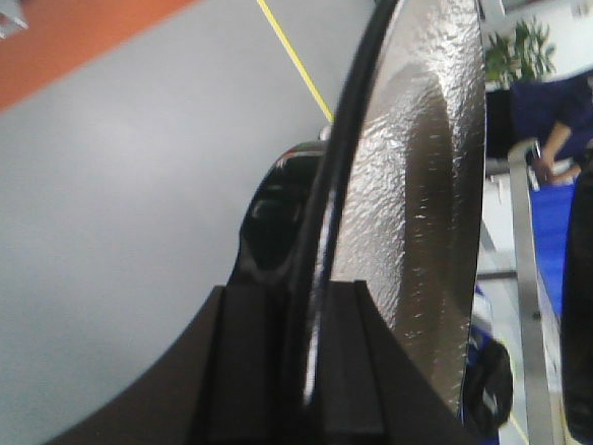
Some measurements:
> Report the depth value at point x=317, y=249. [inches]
Somewhere near 4 in.
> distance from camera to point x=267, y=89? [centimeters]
Maybe 206 cm.
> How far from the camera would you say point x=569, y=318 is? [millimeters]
Looks like 280 mm.
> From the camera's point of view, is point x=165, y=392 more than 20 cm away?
no
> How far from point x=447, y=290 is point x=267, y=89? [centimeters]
Around 191 cm, point to point.
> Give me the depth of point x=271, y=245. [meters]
Somewhere near 0.12 m.
